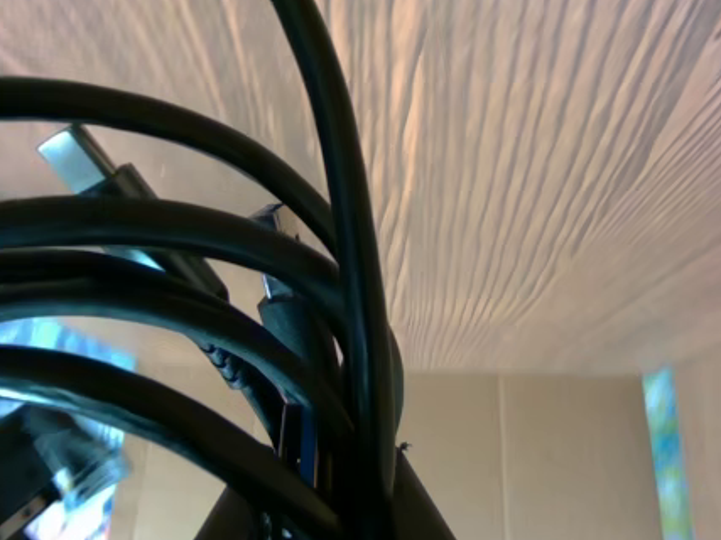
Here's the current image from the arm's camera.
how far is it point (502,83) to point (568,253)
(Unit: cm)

~20.5 cm

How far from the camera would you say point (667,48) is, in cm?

Close to 21.3 cm.

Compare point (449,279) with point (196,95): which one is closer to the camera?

It's point (196,95).

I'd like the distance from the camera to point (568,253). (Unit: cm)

Maybe 40.6 cm.

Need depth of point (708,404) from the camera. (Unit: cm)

Somewhere near 68.7 cm.

